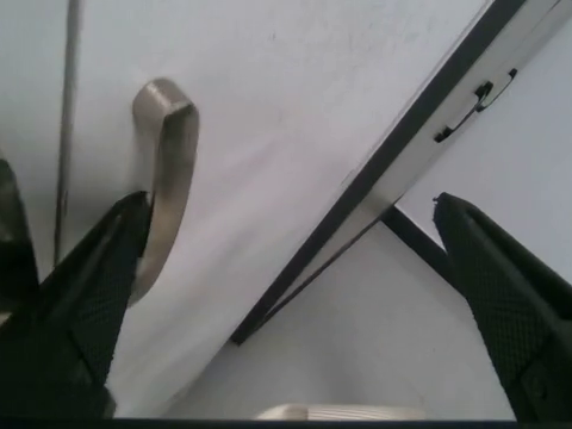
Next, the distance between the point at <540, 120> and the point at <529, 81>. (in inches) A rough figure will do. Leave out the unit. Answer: 4
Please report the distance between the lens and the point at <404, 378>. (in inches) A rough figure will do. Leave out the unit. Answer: 40
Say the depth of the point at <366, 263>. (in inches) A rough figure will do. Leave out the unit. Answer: 49
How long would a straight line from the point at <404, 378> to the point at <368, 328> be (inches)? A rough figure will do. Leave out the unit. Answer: 6
